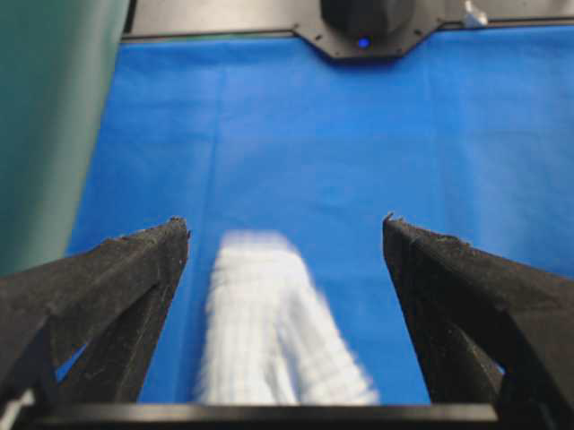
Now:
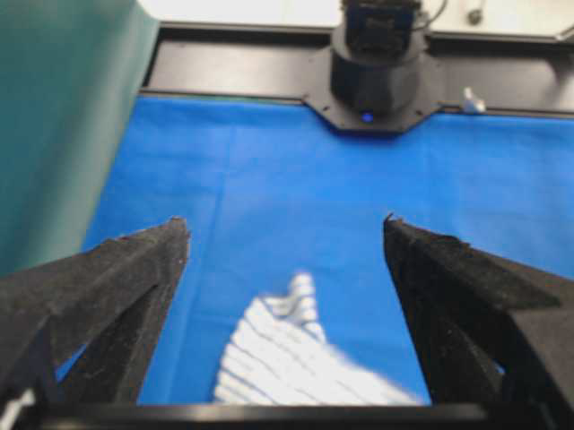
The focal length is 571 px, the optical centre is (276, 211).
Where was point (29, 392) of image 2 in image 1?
on the gripper
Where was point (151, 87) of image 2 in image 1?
[133, 32]
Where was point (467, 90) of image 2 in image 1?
[467, 3]
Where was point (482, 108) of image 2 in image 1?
[484, 21]
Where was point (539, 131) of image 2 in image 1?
[547, 40]
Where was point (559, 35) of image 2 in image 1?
out of view
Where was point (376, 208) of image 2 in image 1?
[378, 139]
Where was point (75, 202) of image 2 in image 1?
[67, 163]
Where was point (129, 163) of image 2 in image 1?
[119, 116]
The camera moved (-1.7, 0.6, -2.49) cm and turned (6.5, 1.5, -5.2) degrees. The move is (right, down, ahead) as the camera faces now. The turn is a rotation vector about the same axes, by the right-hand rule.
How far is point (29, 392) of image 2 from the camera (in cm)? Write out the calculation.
In image 1: it moves with the camera, so can't triangulate
Depth ≈ 8.9 cm
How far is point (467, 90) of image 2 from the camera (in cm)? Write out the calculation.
In image 1: (467, 3)
Lens distortion: small
Without the rotation = (467, 3) rotated by (-6.5, -1.5, 5.2) degrees = (459, 92)
Parallax in x = 459 − 467 = -8 px, too small to triangulate
Depth ≈ 78.8 cm
